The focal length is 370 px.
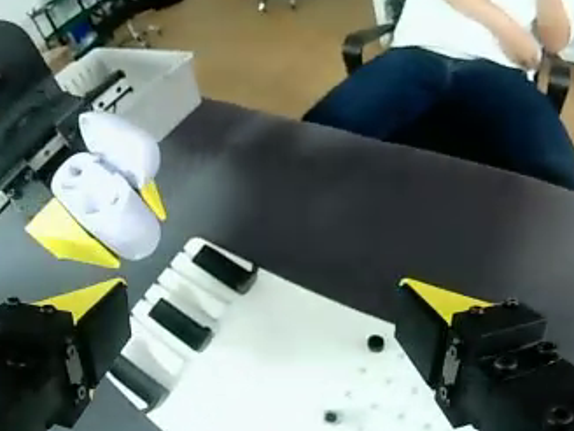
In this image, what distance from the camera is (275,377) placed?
0.25m

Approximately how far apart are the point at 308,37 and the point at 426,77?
5.097 feet

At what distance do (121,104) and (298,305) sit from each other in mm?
330

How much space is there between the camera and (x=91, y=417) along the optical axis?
0.847 feet

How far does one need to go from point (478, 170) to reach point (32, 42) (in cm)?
37.3

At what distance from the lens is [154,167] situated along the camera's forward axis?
12.7cm

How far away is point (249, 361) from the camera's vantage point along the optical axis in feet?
0.87

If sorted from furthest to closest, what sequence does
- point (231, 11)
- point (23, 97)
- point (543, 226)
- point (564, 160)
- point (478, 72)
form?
point (231, 11) > point (478, 72) > point (564, 160) > point (543, 226) > point (23, 97)

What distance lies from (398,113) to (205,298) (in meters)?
0.65

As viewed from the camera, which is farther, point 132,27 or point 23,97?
point 132,27

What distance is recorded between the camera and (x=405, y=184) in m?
0.34

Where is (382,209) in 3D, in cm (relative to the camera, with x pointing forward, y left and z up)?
(32.7, -8.6, 0.4)

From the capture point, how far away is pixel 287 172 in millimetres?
386

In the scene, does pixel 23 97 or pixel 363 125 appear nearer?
pixel 23 97

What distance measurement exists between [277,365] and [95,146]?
0.20 metres

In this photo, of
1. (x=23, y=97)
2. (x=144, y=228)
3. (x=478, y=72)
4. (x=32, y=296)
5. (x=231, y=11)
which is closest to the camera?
(x=144, y=228)

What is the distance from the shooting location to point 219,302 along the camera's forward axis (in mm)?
302

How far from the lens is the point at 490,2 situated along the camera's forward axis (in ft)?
2.26

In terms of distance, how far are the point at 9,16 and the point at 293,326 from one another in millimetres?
4008

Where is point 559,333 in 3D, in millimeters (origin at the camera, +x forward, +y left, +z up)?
(211, -200, -97)

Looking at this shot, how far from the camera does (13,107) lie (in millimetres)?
166

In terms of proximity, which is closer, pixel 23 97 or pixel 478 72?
pixel 23 97

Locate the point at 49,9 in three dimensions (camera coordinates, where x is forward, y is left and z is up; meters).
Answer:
(2.655, 2.335, 1.917)
